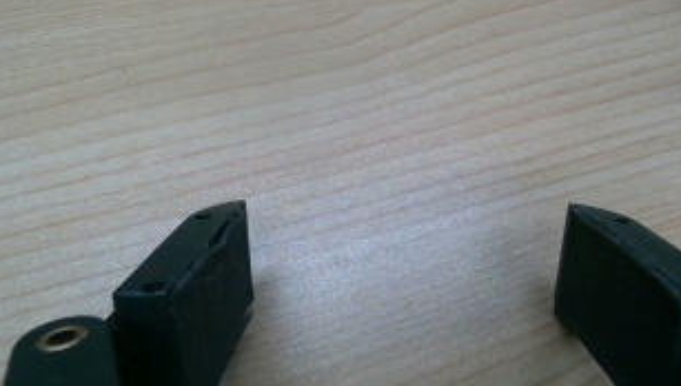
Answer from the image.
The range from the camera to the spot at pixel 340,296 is 0.11 metres.
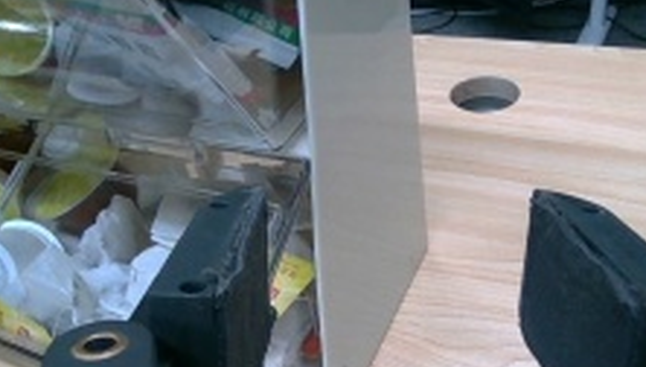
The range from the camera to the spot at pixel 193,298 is 0.07 metres.
